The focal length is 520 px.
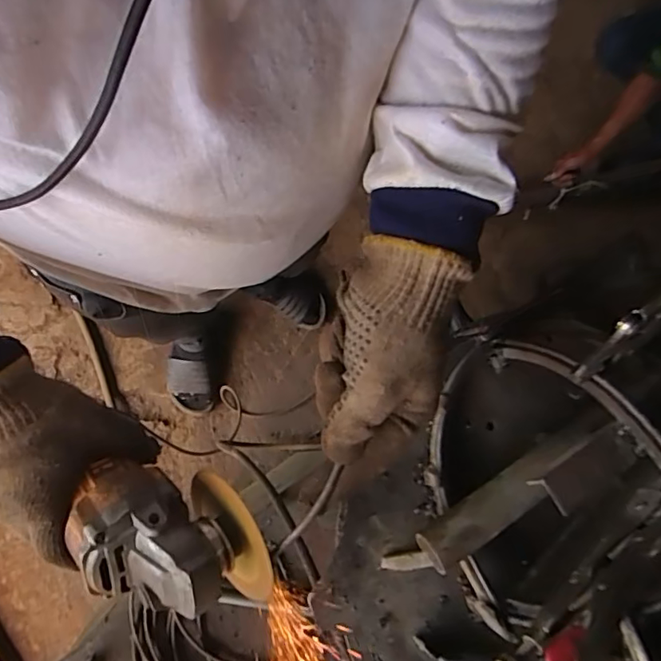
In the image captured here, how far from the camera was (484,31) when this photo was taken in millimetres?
278

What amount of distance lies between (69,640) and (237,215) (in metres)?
1.10

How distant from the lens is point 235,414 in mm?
1200

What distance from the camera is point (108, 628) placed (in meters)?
0.62

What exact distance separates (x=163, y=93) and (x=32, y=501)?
261mm

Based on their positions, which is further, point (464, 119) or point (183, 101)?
point (464, 119)

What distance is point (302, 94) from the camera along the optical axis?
0.874 ft

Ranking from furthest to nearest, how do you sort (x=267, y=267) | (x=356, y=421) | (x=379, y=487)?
(x=379, y=487)
(x=267, y=267)
(x=356, y=421)

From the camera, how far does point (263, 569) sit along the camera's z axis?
327 millimetres

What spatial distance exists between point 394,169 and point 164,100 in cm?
13.2

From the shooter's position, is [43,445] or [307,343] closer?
[43,445]

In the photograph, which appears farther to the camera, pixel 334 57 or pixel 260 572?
pixel 260 572

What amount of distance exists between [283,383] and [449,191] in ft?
3.19

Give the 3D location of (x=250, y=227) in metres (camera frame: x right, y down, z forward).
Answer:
(-0.048, -0.060, 0.303)

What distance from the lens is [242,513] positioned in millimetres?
327

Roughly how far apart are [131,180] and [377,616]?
353mm

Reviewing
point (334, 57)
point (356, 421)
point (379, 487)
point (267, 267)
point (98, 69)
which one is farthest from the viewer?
point (379, 487)

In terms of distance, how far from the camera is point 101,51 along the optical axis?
214 millimetres

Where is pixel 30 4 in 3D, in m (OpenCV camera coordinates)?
(-0.103, -0.111, 0.173)

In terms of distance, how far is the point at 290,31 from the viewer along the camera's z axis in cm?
24.8

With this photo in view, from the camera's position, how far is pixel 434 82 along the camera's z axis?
292 millimetres

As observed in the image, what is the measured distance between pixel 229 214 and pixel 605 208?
4.649 ft

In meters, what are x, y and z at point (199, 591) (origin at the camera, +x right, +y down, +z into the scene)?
(-0.080, 0.158, 0.306)
